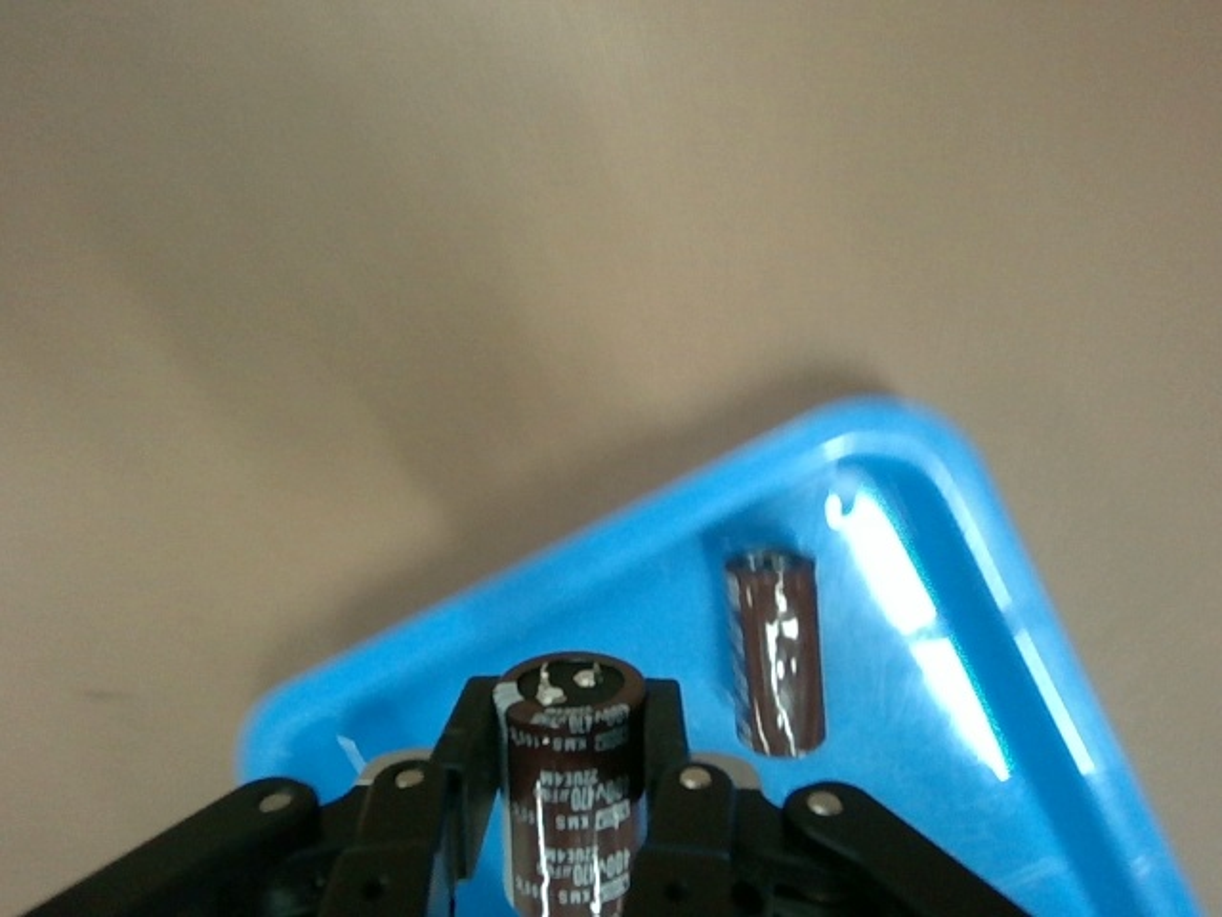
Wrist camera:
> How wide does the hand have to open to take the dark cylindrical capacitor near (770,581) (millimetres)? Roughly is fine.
25
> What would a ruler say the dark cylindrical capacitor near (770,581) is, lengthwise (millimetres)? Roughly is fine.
63
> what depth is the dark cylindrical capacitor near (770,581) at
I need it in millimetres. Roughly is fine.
218
